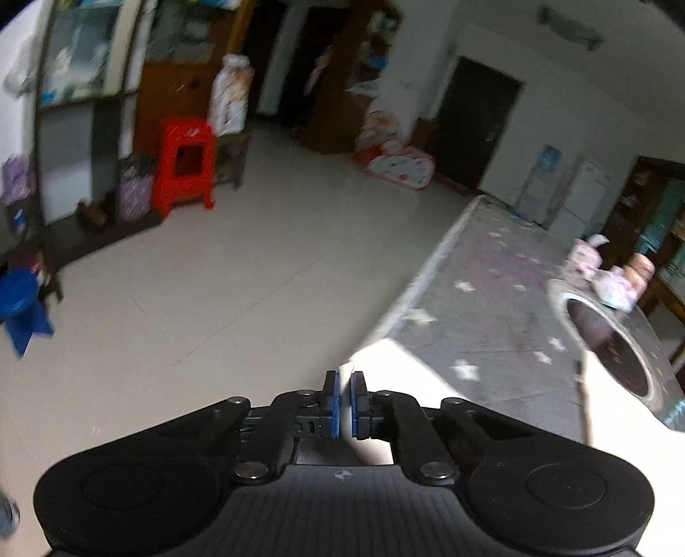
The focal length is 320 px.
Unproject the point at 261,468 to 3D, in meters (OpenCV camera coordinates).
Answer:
(-0.018, 0.036, 0.060)

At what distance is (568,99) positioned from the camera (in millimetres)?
3021

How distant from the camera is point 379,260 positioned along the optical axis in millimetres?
1840

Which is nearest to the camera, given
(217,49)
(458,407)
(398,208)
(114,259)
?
(458,407)

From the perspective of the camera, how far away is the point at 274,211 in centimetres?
193.9

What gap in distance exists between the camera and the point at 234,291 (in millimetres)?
1267

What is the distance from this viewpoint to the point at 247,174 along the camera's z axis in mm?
2311

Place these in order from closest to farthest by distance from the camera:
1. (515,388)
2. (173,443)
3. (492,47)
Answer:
(173,443)
(515,388)
(492,47)

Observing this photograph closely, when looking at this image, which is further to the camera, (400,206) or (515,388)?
(400,206)

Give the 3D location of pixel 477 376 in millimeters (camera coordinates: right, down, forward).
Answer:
(110, 62, 243)

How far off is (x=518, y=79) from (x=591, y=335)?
4.810 meters

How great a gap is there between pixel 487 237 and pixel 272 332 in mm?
842

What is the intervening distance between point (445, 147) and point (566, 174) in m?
1.896

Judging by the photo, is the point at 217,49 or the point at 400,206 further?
the point at 400,206

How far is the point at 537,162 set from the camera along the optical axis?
371.8 cm

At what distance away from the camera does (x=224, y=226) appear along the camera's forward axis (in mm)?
1623

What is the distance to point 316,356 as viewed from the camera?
114.4cm

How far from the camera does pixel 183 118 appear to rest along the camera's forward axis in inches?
56.33

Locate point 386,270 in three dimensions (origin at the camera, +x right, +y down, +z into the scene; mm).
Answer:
(237, -173, 1773)

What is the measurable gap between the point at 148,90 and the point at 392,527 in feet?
6.284

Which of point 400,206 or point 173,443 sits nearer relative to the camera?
point 173,443

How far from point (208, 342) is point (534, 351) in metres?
1.001

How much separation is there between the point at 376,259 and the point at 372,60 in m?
2.981
